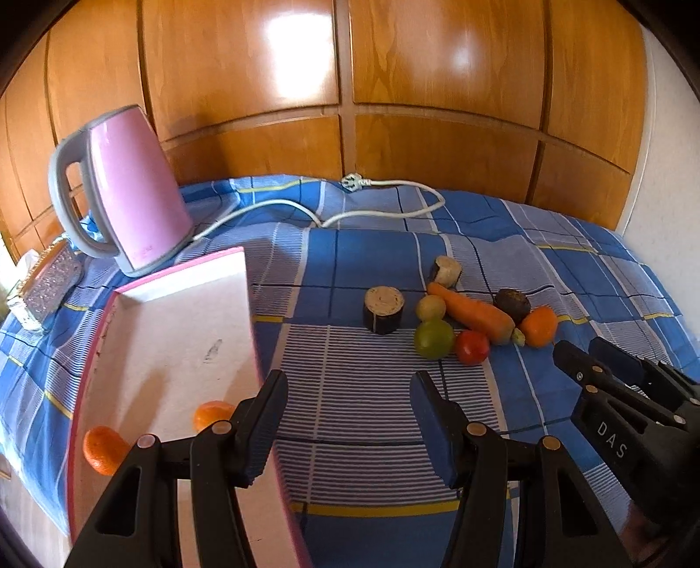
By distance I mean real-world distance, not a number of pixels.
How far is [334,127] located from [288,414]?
436mm

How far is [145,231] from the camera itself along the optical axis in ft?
0.913

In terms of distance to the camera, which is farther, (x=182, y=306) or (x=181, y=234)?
(x=181, y=234)

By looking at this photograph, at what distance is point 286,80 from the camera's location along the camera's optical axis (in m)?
0.322

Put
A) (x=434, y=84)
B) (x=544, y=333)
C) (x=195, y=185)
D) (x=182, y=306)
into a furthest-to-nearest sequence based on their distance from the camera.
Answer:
(x=195, y=185), (x=434, y=84), (x=182, y=306), (x=544, y=333)

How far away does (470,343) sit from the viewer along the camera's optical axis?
198 millimetres

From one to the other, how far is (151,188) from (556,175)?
0.735 m

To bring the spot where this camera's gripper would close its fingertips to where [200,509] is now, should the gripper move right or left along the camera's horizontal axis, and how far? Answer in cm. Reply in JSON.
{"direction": "left", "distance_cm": 3.2}

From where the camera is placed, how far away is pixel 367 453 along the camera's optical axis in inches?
6.10

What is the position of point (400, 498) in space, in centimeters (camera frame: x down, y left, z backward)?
(11.9, -3.2, -13.1)

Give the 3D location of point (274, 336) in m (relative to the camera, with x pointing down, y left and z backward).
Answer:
(0.028, 0.063, -0.228)

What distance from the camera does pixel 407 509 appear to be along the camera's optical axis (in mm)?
126

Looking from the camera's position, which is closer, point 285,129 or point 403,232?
point 403,232

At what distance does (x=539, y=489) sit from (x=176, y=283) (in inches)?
13.48

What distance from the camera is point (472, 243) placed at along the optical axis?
32.2cm

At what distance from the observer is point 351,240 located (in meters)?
0.313

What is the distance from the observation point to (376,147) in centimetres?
41.3

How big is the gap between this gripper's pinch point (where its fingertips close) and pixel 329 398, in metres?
0.066

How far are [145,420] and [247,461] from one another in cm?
17.6

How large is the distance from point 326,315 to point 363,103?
0.369 metres

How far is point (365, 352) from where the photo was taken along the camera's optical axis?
0.217 m

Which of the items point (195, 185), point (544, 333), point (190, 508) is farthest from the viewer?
point (195, 185)

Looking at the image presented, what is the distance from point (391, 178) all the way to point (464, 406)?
1.353 ft

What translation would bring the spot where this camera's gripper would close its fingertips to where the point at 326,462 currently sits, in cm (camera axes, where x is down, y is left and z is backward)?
(6.6, 1.3, -2.0)

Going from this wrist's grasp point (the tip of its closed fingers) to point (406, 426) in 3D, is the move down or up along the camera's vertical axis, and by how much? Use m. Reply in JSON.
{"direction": "down", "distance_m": 0.049}

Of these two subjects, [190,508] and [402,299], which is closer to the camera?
[190,508]

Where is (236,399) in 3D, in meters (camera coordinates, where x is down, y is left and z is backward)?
(0.071, 0.082, -0.180)
